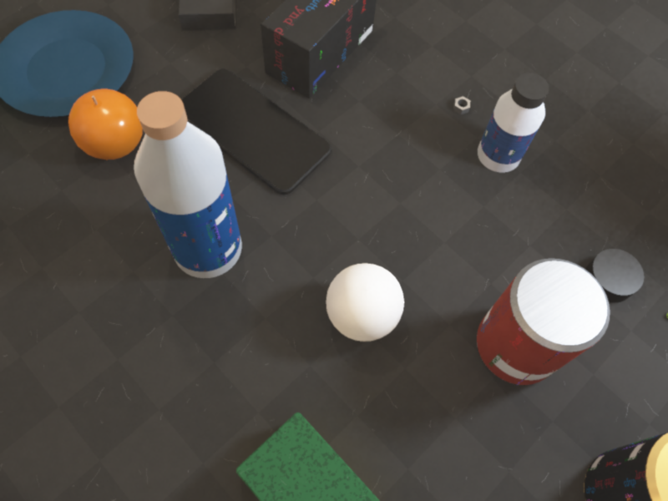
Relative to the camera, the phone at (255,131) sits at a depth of 24.9 in.
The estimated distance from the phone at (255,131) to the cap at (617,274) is 14.8 in.
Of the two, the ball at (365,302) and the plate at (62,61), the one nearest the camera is the ball.
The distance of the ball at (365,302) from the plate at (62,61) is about 17.3 in.
